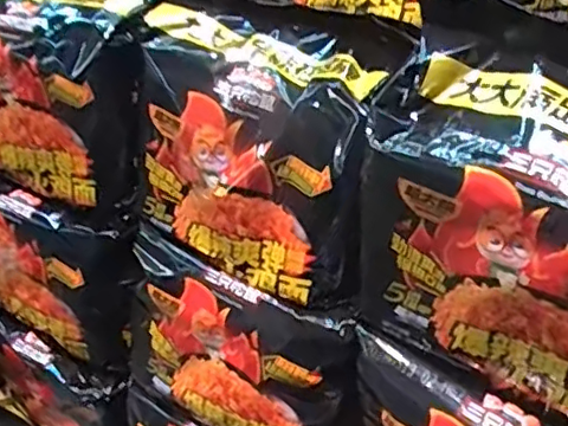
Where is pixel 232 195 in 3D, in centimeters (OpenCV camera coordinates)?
(-3.4, -1.1, 44.9)

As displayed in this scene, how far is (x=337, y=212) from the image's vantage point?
424mm

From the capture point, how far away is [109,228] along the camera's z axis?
1.789ft

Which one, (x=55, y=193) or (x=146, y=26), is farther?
(x=55, y=193)

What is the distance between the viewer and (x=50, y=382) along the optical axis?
2.050ft

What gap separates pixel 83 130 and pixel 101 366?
216 millimetres

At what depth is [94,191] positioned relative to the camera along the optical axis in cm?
54.3

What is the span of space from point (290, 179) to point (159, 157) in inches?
4.36

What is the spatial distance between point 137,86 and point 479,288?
0.928 ft

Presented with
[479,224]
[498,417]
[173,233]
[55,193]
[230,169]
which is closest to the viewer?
[479,224]

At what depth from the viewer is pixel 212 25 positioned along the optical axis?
478 mm

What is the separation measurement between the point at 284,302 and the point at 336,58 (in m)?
0.164

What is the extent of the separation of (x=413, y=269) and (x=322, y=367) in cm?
12.0

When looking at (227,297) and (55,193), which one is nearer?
(227,297)

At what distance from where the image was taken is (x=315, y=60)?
0.457 metres

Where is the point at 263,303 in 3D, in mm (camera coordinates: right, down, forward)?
(-14, 61, 461)

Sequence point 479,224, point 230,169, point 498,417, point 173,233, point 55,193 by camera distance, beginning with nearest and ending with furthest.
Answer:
point 479,224 < point 498,417 < point 230,169 < point 173,233 < point 55,193

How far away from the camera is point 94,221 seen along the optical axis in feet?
1.809

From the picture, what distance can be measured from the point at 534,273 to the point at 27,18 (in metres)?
0.411

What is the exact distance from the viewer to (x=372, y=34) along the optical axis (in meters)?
0.448

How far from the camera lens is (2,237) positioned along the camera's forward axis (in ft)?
1.980

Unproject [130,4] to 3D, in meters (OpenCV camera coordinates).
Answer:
(-0.109, -0.149, 0.490)

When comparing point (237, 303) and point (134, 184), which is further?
point (134, 184)
